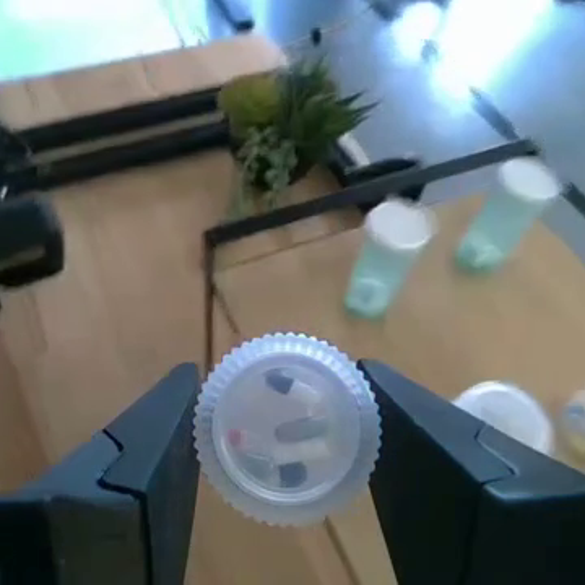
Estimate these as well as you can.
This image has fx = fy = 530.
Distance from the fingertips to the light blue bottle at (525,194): 18.6 centimeters.
